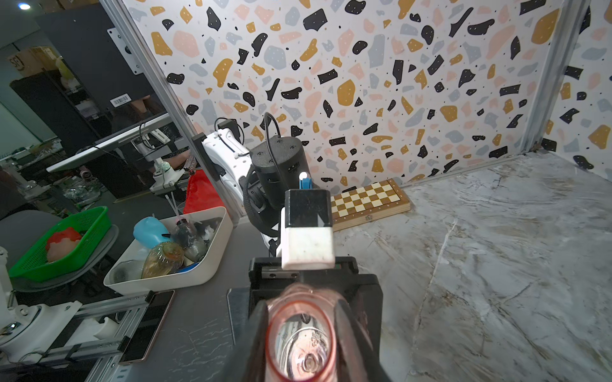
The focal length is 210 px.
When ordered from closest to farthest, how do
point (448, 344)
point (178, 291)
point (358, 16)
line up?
point (448, 344) → point (358, 16) → point (178, 291)

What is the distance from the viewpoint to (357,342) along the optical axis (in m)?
0.064

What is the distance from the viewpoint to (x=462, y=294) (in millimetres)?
420

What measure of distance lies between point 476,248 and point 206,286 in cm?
69.3

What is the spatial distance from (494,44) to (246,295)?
796 mm

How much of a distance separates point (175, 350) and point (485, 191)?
876 millimetres

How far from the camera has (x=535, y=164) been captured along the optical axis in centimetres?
61.1

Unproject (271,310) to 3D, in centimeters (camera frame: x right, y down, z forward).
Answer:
(-1.2, 4.5, 8.5)

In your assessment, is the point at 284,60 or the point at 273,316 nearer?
the point at 273,316

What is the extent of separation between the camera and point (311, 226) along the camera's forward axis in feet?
0.426

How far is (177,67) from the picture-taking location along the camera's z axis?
576 mm

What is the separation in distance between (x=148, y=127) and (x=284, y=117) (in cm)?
45.3

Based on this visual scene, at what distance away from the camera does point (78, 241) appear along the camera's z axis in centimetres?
96.9

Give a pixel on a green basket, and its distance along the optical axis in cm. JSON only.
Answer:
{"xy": [66, 238], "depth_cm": 94.6}

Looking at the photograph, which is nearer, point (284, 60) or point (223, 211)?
point (284, 60)

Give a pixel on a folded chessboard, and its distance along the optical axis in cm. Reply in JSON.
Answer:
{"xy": [367, 201], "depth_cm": 64.9}

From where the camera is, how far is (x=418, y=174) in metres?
0.763

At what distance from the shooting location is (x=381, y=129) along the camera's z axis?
26.77 inches

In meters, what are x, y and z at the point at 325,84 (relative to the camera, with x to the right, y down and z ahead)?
(0.069, -0.281, 0.611)
